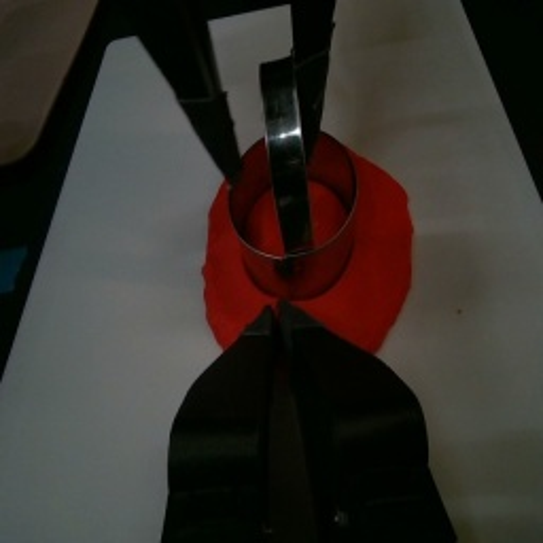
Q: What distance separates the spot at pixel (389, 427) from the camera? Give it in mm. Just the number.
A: 72
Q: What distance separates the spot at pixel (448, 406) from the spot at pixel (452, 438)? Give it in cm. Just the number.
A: 1.0
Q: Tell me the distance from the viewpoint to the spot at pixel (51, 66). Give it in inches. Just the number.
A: 10.9
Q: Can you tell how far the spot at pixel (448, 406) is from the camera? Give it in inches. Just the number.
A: 5.6
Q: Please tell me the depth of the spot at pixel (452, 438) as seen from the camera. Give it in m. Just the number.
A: 0.138
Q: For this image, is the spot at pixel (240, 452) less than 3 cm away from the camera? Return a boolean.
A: False
